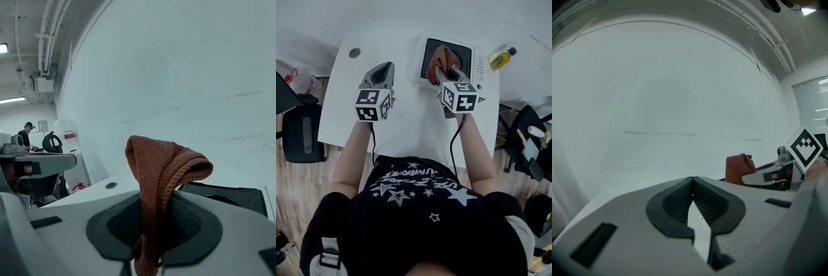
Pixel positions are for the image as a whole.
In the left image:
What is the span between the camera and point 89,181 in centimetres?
134.7

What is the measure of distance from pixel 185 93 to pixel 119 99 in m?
0.34

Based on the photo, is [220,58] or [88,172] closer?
[220,58]

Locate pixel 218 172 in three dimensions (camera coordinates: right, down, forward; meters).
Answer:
(0.232, 0.102, 0.235)

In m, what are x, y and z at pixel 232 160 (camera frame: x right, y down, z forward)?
(0.252, 0.062, 0.203)

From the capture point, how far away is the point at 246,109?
0.16m

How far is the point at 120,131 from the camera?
1.809 feet

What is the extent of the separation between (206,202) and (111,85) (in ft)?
2.07

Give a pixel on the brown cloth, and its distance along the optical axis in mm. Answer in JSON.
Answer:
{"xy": [162, 170], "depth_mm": 91}

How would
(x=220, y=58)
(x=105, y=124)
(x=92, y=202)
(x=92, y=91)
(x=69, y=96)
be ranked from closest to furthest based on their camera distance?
(x=92, y=202) < (x=220, y=58) < (x=105, y=124) < (x=92, y=91) < (x=69, y=96)

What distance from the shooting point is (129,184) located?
495 mm

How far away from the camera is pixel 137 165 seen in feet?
0.32

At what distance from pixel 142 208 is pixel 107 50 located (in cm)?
80.8

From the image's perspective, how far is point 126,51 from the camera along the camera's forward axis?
425mm

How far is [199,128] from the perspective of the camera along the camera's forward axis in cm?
26.4

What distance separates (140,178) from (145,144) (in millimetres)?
34

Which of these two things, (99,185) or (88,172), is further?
(88,172)

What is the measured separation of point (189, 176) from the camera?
8.4 centimetres
